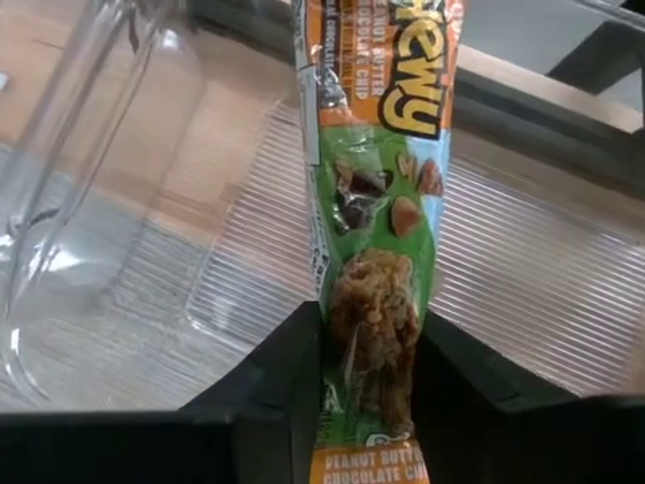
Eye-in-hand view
which of the point at (272, 226) and the green-orange granola bar at pixel (371, 160) does the camera see from farther away The point at (272, 226)
